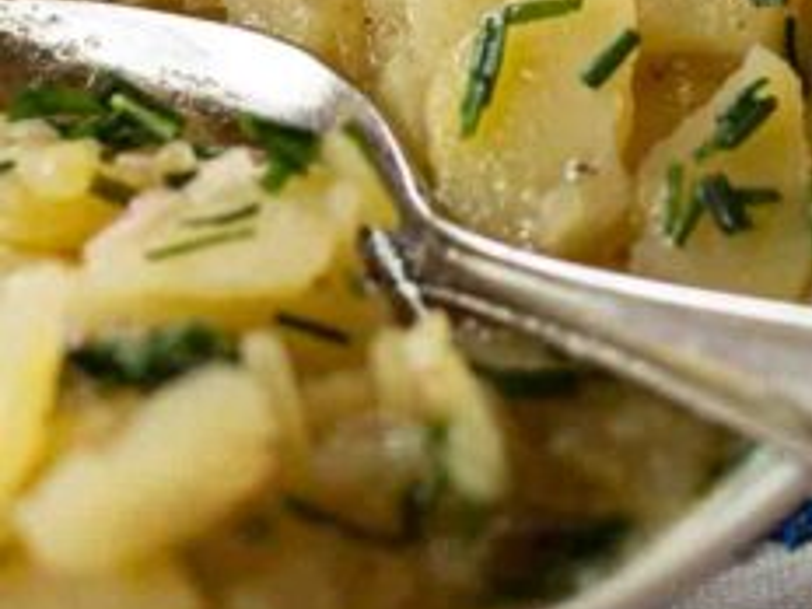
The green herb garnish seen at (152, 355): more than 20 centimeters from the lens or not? yes
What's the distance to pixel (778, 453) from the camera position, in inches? approx. 17.2 inches
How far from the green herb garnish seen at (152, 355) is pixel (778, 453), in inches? approx. 2.5 inches
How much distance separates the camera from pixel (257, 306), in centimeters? approx. 44.0 centimeters
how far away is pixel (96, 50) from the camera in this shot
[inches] approx. 20.0 inches
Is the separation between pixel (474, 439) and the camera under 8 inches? no
